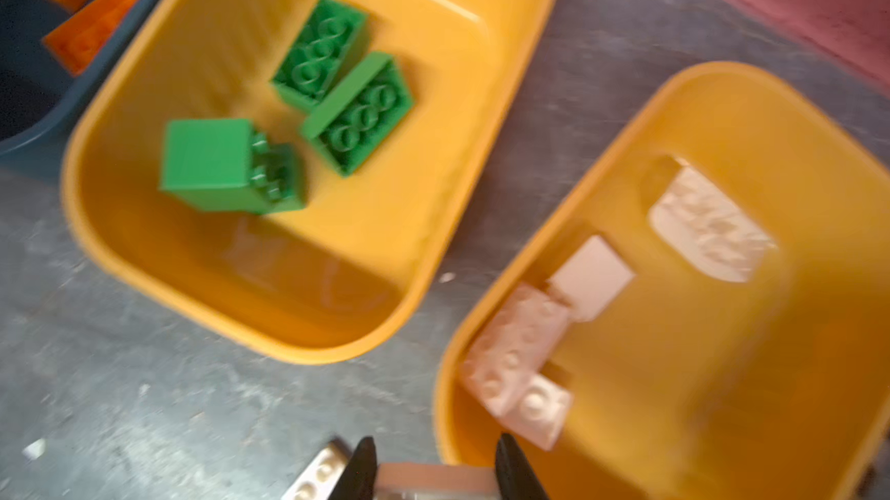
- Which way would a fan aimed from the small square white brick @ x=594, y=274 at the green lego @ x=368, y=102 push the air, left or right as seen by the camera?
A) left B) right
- A) left
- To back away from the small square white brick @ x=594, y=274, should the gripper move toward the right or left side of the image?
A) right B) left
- B) left
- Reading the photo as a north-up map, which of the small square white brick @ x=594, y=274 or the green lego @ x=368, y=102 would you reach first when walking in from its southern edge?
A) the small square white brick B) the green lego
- A) the small square white brick
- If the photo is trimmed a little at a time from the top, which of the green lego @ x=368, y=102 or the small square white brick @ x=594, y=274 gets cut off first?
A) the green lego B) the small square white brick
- A) the green lego
